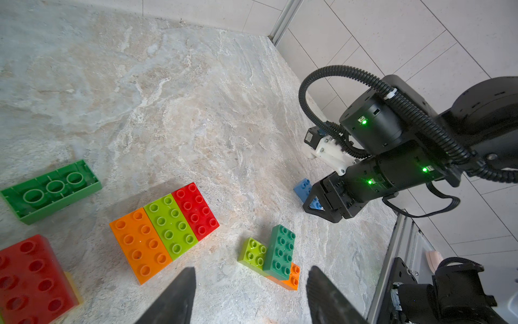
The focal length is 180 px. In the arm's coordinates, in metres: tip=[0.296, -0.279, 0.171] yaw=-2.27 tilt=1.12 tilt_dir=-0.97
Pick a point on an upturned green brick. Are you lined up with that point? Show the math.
Upturned green brick: pixel (50, 191)
Where the gripper would land if it went straight down: (186, 286)
Gap right in the picture ~ -0.152 m
Gap up in the picture ~ 0.075 m
Picture right, in the arm's axes = (cos(yaw), sin(yaw)) = (cos(-2.27), sin(-2.27)) = (-0.644, -0.765)
Picture up, in the arm's axes = (-sin(yaw), cos(yaw)) = (0.765, -0.644)
Move = gap right * picture right + gap up * picture up = -0.152 * (-0.644, -0.765) + 0.075 * (0.765, -0.644) = (0.155, 0.068) m
New position = tip + move = (0.296, -0.279) + (0.155, 0.068) = (0.451, -0.211) m
Length of the move = sqrt(0.155**2 + 0.068**2) = 0.169 m
Lined up (within 0.02 m)? 0.169 >= 0.02, so no
